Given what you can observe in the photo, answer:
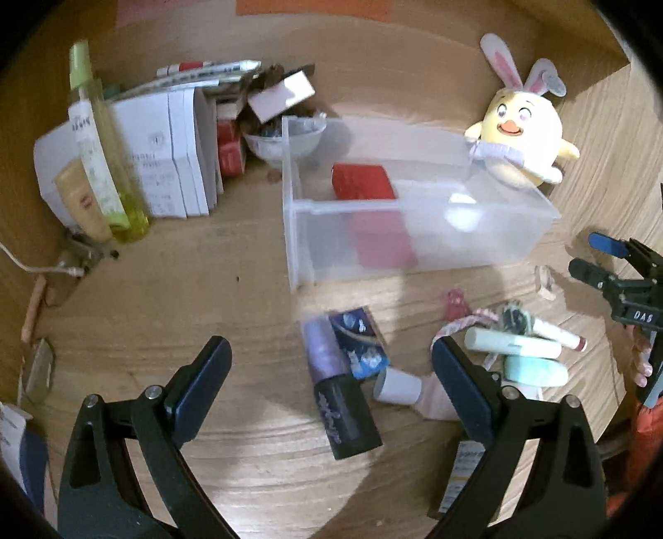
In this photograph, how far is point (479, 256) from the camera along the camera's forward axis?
8.02 inches

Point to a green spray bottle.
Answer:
[104,154]

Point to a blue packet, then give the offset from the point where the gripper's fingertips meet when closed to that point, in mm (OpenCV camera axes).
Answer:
(359,342), offset (18, 12, 26)

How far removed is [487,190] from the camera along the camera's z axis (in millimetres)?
275

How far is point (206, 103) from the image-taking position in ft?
0.584

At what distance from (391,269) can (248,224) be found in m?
0.139

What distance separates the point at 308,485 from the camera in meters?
0.102

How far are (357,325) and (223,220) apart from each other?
0.166 meters

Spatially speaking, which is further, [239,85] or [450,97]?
[450,97]

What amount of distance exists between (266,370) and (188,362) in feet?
0.181

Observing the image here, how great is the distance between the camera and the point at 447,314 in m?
0.180

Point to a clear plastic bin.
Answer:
(477, 245)

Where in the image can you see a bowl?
(277, 142)

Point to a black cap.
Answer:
(338, 394)

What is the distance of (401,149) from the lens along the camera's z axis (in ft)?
0.886

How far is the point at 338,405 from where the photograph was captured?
0.114 meters

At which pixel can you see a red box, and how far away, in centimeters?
[361,181], 24.2 centimeters

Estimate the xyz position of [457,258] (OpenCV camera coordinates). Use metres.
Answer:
(0.109, -0.008, 0.201)

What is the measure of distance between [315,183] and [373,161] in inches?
2.89

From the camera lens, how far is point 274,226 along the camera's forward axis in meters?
0.233

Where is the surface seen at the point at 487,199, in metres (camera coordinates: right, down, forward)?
(0.203, -0.089, 0.278)

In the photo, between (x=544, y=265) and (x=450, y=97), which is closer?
(x=544, y=265)

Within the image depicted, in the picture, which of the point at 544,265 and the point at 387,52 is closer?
the point at 544,265
